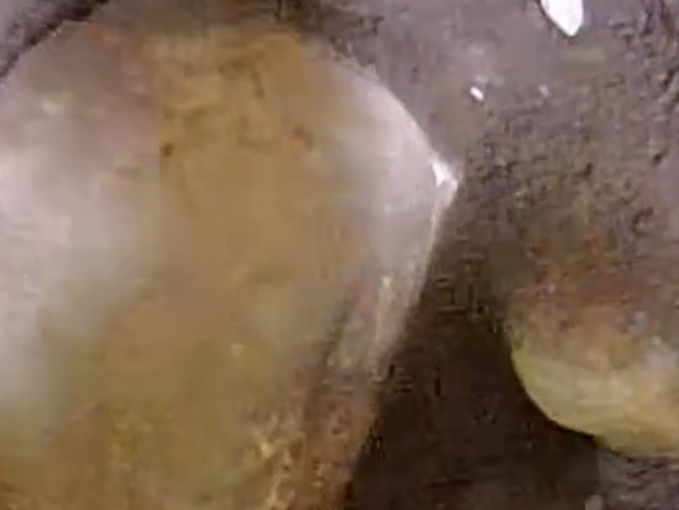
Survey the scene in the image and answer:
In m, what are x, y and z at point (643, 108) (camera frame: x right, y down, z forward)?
(0.153, -0.074, 0.576)

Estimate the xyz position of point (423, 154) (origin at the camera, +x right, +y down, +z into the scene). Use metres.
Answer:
(0.039, -0.046, 0.533)

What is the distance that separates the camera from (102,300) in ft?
1.638

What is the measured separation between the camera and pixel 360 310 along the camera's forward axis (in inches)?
20.23

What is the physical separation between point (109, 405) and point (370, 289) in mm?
124

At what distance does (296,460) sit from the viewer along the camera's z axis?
0.511m

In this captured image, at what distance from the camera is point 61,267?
0.505 m

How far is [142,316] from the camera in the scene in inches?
19.37

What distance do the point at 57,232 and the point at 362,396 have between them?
6.14 inches

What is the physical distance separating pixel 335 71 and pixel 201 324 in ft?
0.407

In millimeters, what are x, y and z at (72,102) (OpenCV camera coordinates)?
(-113, -65, 507)

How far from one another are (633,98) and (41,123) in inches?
11.22

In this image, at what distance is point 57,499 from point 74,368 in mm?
64

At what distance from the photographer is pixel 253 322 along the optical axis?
0.472 m

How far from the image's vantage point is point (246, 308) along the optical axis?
1.546 ft

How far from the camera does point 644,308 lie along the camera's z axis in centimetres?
52.6

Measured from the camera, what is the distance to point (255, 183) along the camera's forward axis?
0.471 meters

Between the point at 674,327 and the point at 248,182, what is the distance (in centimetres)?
20.7
